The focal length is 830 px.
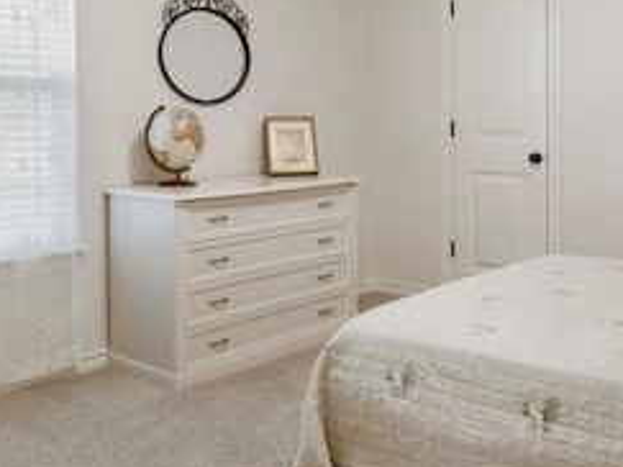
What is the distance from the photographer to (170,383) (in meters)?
3.57

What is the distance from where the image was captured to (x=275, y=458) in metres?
2.85

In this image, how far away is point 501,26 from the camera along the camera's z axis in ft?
14.7

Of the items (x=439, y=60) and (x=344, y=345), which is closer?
(x=344, y=345)

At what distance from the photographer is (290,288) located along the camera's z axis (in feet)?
13.2

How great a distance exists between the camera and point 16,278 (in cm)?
345

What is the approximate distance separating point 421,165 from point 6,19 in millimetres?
2608

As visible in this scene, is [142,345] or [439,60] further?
[439,60]

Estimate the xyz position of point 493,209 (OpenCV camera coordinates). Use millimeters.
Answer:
(1025, -151, 4685)

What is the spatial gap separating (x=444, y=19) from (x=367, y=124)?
84 cm

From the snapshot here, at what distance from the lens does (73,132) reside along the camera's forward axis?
3.52 m

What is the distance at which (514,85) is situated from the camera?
14.7 ft

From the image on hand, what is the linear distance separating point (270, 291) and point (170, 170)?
0.73m

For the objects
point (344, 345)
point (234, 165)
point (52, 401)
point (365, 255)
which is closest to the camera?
point (344, 345)

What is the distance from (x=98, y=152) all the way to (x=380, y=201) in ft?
6.74

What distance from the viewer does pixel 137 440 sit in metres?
3.02

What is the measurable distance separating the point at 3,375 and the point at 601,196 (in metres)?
2.93

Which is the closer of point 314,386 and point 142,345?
point 314,386

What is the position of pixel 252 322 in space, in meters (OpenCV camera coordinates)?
(-0.27, 0.38, 3.85)

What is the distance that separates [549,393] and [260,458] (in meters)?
1.14

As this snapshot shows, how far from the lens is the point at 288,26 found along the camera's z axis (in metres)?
4.58

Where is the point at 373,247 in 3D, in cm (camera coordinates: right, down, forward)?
(39, 7, 527)

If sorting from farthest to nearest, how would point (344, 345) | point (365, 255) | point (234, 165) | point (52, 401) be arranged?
point (365, 255), point (234, 165), point (52, 401), point (344, 345)
